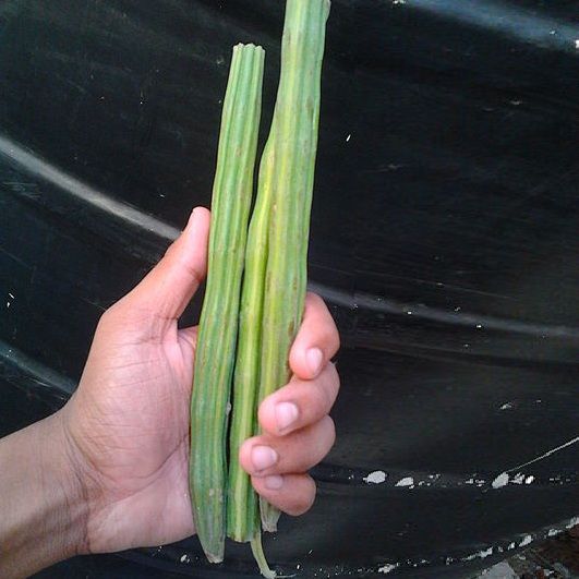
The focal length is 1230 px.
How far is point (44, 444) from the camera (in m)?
0.638
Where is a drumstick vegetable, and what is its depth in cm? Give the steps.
Position in the image: (225, 298)
Edges: (207, 555), (246, 45)
Apparent size = √((246 − 207)² + (555 − 45)²) = 511 px
True size ≈ 23.5 cm
Distance = focal length × true size / apparent size = 1230 × 23.5 / 511 = 56.6 cm
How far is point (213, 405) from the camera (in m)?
0.569
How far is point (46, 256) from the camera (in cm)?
68.1
